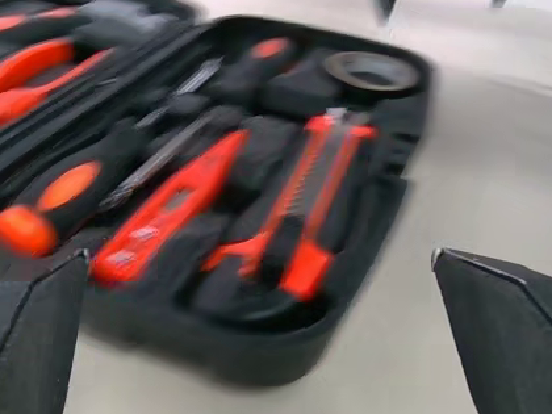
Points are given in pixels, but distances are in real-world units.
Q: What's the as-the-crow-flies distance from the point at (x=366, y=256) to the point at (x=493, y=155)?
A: 6.1 in
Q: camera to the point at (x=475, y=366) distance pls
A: 3.6 in
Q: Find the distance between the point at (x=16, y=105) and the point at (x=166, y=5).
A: 6.5 in
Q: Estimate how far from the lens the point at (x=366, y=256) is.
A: 6.9 in
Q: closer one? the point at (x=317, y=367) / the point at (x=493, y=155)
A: the point at (x=317, y=367)
